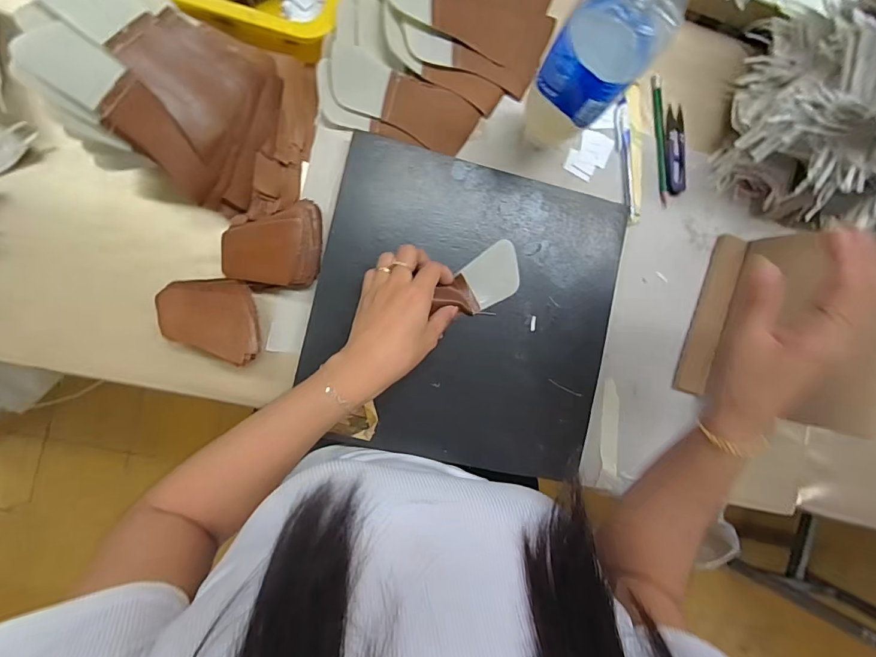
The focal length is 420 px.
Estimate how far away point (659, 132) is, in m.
0.47
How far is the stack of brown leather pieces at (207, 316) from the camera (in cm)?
40.9
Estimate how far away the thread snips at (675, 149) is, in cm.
48.0
